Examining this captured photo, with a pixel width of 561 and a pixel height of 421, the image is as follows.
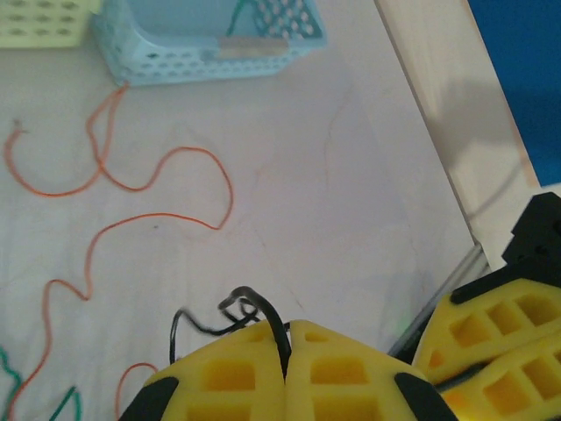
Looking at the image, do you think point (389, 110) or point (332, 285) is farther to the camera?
point (389, 110)

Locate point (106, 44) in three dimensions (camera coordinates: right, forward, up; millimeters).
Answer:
(-139, 272, 132)

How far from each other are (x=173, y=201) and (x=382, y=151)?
1.120 feet

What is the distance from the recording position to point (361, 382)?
6.7cm

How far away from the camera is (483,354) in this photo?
0.112 meters

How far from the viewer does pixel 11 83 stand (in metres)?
0.247

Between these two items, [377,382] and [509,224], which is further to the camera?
[509,224]

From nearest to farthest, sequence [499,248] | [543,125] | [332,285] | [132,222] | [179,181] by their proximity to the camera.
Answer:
[132,222]
[179,181]
[332,285]
[543,125]
[499,248]

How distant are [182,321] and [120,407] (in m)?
0.071

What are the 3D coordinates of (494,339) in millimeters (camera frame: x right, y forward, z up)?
(71, 113, -43)

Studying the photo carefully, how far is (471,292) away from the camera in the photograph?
0.413 ft

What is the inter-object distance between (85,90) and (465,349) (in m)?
0.309

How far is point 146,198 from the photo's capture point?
288 mm

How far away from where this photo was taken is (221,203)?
1.084ft

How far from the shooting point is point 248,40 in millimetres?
285

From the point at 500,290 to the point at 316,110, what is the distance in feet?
1.191

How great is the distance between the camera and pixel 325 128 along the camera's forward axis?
1.483 ft

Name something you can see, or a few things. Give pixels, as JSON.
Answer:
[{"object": "black cable", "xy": [281, 333]}]
